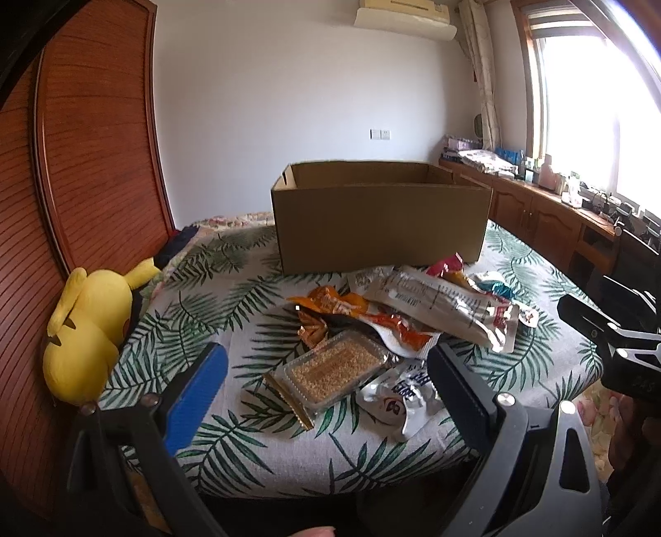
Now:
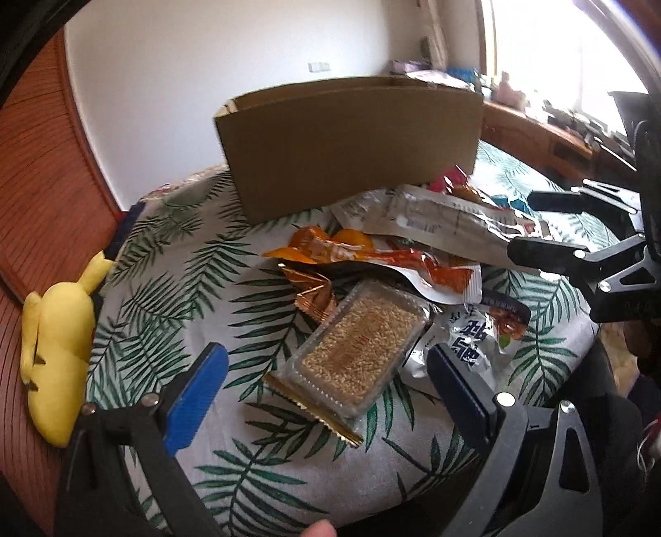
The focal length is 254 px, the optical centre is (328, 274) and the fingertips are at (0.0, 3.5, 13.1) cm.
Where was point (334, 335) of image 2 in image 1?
[318, 359]
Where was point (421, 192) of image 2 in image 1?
[415, 273]
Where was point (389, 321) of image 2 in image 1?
[357, 359]
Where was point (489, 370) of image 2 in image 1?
[423, 409]
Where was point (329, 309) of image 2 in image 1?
[320, 343]
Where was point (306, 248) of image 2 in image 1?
[319, 300]
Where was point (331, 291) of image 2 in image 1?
[325, 332]
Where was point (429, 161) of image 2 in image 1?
[437, 247]
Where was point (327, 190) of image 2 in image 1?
[348, 260]
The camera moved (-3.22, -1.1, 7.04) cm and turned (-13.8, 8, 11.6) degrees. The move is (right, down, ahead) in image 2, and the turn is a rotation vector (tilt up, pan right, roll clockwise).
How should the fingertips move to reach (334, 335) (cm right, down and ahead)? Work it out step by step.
Match in image 1: (318, 359)
Lens distortion: small
Corrected for the turn = (318, 359) rotated by (13.8, -8, -11.6) degrees = (294, 300)
Parallax in x = 294 - 334 = -40 px
Pixels from centre = 294 - 328 = -34 px
Depth = (focal length · move right - pixels from centre · move ahead) / parallax = (254 · (-3.22) - (-34) · 7.04) / (-40) = (-817.88 - (-239.36)) / (-40) = -578.52 / (-40) = 14.5 cm
Right of the camera = (x - centre x) · depth / focal length = (334 - 328) · 14.5 / 254 = 0.3 cm
Down from the camera = (y - centre y) · depth / focal length = (335 - 274) · 14.5 / 254 = 3.5 cm
From the fingertips = (right, down, depth) - fingertips = (0.3, 3.5, 14.5) - (0.0, 3.5, 13.1) = (0.3, 0.0, 1.4) cm
If I closed now, would that point be between the fingertips? maybe
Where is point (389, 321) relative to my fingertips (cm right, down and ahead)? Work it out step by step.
Match in image 1: (357, 359)
Lens distortion: small
Corrected for the turn = (357, 359) rotated by (13.8, -8, -11.6) degrees = (331, 291)
Parallax in x = 331 - 389 = -58 px
Pixels from centre = 331 - 328 = 3 px
Depth = (focal length · move right - pixels from centre · move ahead) / parallax = (254 · (-3.22) - 3 · 7.04) / (-58) = (-817.88 - 21.12) / (-58) = -839 / (-58) = 14.5 cm
Right of the camera ≈ 3.6 cm
Down from the camera ≈ 2.8 cm
From the fingertips = (right, down, depth) - fingertips = (3.6, 2.8, 14.5) - (0.0, 3.5, 13.1) = (3.6, -0.7, 1.4) cm
If I closed now, would that point be between the fingertips? no
